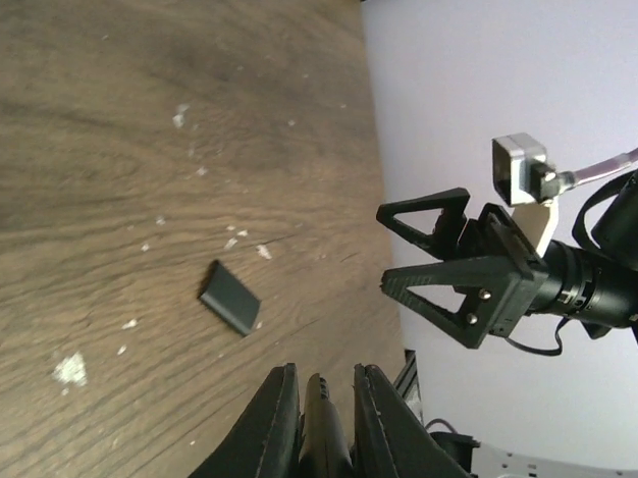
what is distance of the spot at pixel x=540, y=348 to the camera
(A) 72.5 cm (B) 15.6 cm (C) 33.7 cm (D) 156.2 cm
A
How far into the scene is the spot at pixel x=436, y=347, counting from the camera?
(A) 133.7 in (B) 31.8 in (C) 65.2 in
B
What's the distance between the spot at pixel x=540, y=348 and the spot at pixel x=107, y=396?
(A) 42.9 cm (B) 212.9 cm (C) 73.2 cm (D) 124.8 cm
C
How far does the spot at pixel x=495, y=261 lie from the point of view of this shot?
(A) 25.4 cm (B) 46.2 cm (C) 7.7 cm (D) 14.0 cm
A
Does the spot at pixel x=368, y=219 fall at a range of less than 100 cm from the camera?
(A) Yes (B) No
A
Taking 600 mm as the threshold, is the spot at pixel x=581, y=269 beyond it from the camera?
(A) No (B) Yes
A
